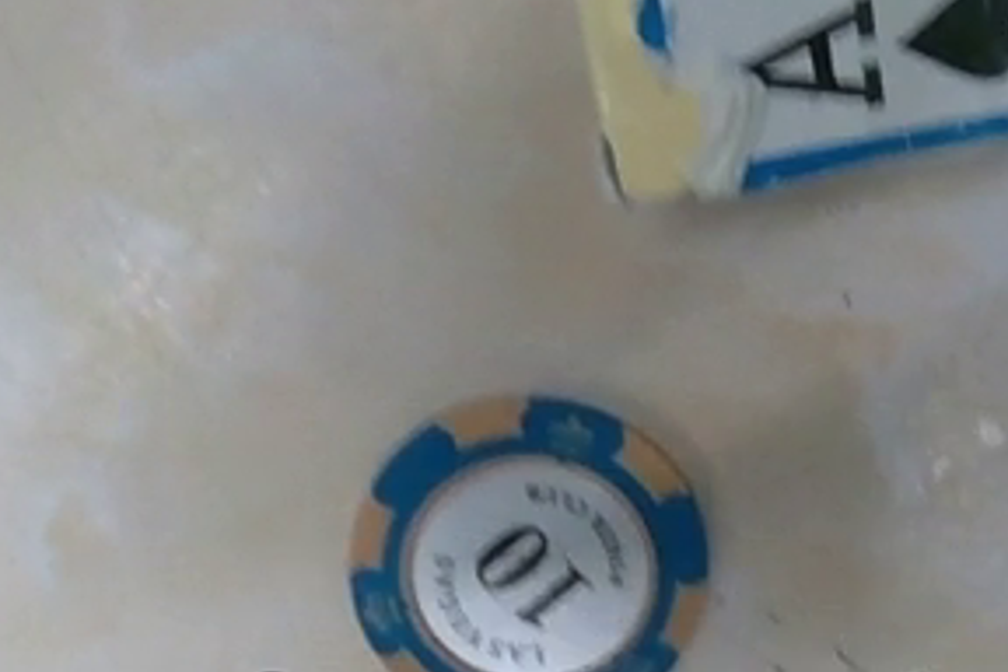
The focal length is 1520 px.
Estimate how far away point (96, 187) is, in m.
0.154
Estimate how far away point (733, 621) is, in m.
0.173
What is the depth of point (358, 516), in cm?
16.7
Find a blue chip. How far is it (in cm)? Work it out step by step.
Position in the image: (533, 551)
Opposite edges: (351, 563), (708, 563)
Span in the image = 708 - 351 = 357 px
Real span: about 4.0 cm
Distance = focal length * real span / span in the image = 1520 * 4.0 / 357 = 17.0 cm
